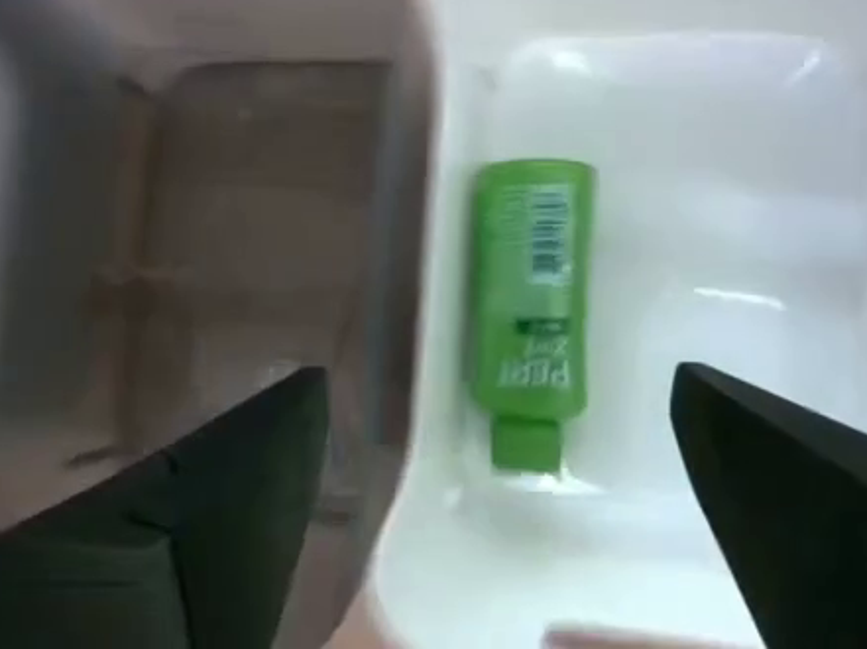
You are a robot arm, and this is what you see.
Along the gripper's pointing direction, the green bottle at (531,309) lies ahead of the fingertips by 0.091 metres.
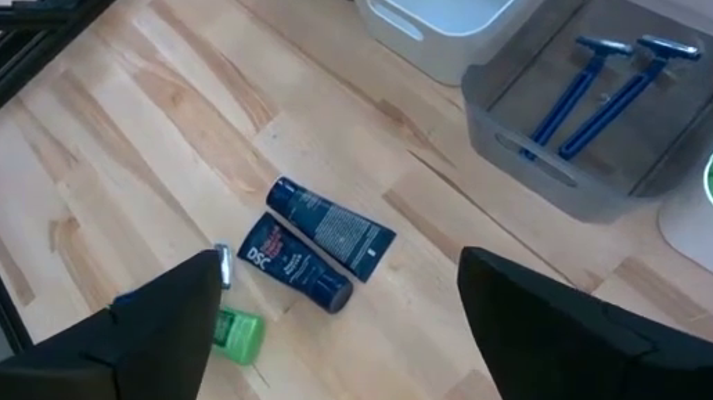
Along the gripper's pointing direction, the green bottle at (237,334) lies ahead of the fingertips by 0.183 metres.
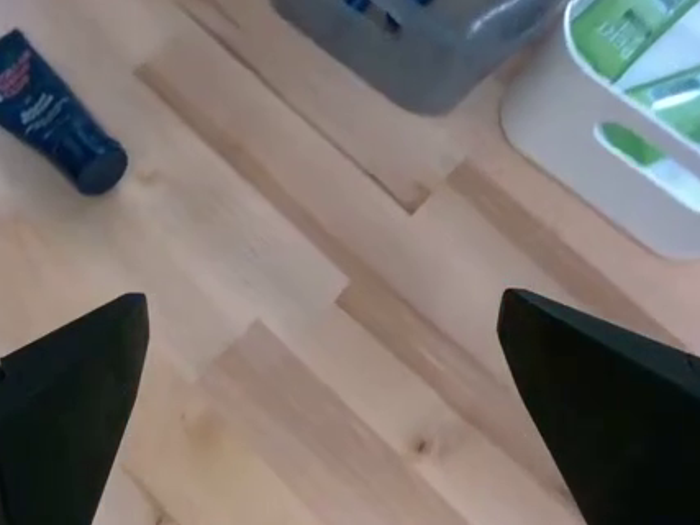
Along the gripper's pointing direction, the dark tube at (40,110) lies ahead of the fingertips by 0.160 metres.
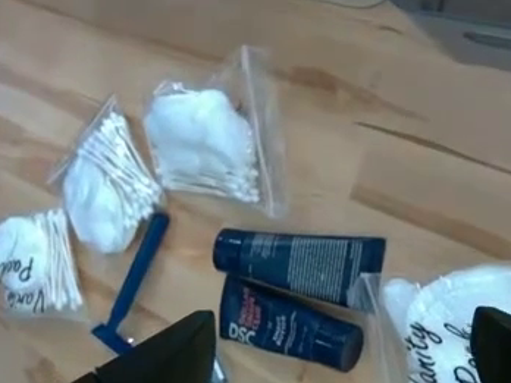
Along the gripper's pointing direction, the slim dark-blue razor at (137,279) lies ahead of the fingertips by 0.225 metres.
